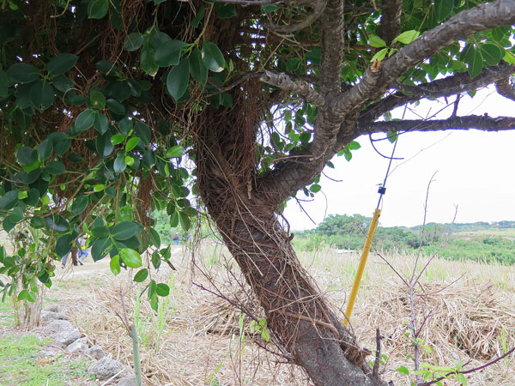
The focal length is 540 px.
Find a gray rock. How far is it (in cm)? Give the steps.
Location: (107, 369)
Opposite edges: (87, 369), (124, 369)
Span in pixels = 124 - 87 = 37 px
Physical span ~ 23.1 cm
Depth = focal length * physical span / span in pixels = 540 * 23.1 / 37 = 337.1 cm
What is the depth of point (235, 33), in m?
1.698
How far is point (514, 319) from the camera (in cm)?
463.7
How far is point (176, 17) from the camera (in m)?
1.593
